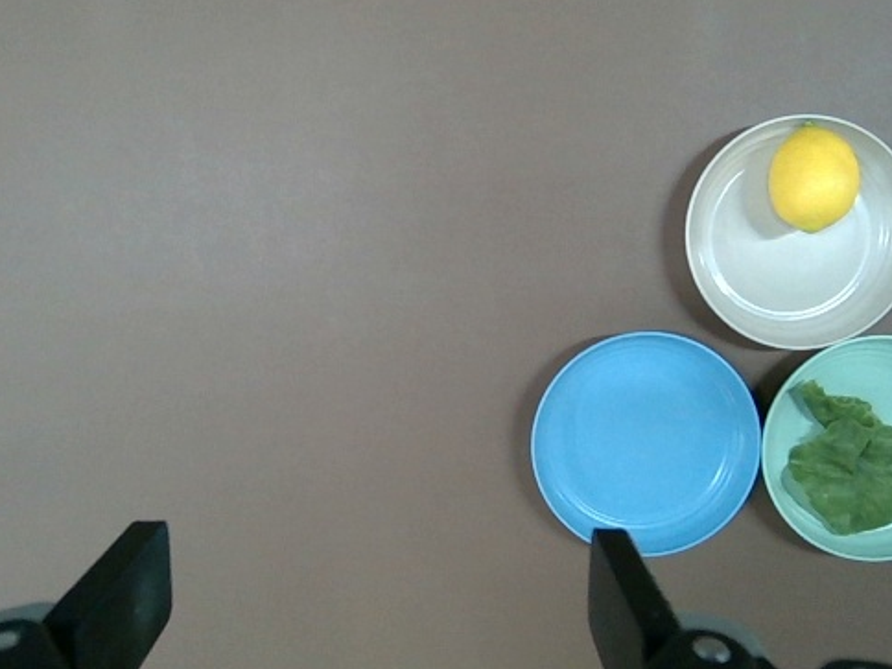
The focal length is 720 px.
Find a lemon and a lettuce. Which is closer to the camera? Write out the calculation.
Lemon: at (815, 179), depth ≈ 55.4 cm
Lettuce: at (850, 472), depth ≈ 61.1 cm
Compare the depths: 55.4 < 61.1
Closer: lemon
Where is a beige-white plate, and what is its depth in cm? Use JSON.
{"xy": [798, 292], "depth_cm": 61.2}
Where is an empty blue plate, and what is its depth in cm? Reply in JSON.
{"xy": [645, 445], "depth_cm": 63.2}
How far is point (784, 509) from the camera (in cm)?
61.1
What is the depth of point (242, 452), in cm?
65.4
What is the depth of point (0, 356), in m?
0.66
